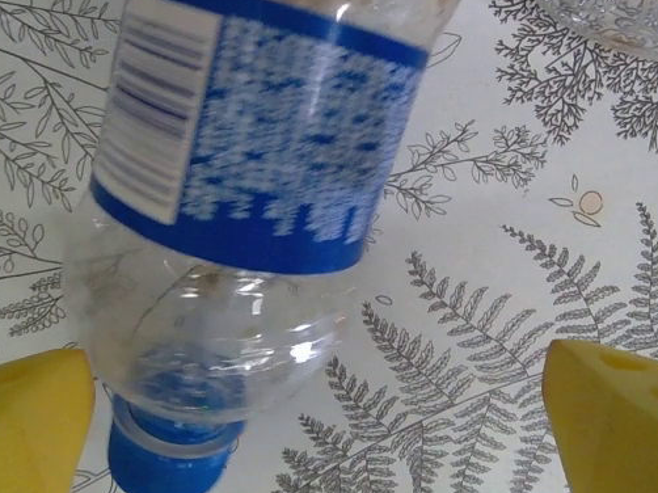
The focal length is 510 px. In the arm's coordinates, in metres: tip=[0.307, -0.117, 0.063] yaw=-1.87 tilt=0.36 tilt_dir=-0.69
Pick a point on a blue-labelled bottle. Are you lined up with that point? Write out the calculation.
Blue-labelled bottle: pixel (216, 109)
Where the gripper would land: (287, 284)
Offset right in the picture ≈ -0.016 m
Offset up in the picture ≈ 0.047 m
Picture right, in the arm's axes = (cos(yaw), sin(yaw)) = (cos(-1.87), sin(-1.87)) = (-0.295, -0.956)
Picture up, in the arm's axes = (-sin(yaw), cos(yaw)) = (0.956, -0.295)
Move = offset right · picture right + offset up · picture up = -0.016 · (-0.295, -0.956) + 0.047 · (0.956, -0.295) = (0.050, 0.001) m
Goal = tip + move = (0.307, -0.117) + (0.050, 0.001) = (0.357, -0.116) m
Length of the move = √(0.050² + 0.001²) = 0.050 m
Lined up (within 0.02 m)? 0.050 ≥ 0.02, so no
